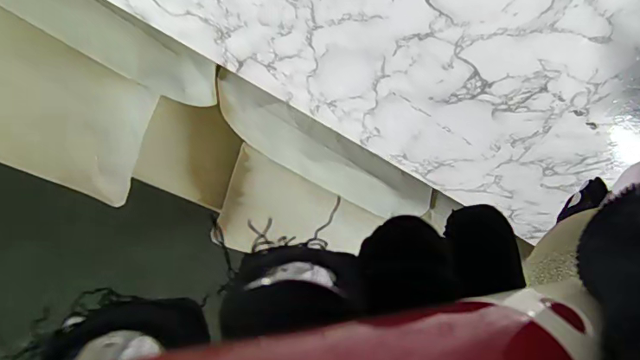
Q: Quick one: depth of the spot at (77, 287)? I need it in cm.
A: 55.9
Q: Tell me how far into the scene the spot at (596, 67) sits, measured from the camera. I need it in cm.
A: 34.8
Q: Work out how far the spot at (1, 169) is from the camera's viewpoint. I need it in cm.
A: 52.6
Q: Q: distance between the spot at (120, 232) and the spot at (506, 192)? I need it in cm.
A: 49.9
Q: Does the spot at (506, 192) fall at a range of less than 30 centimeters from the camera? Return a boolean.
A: false
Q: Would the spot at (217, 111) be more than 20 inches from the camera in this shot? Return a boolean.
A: true
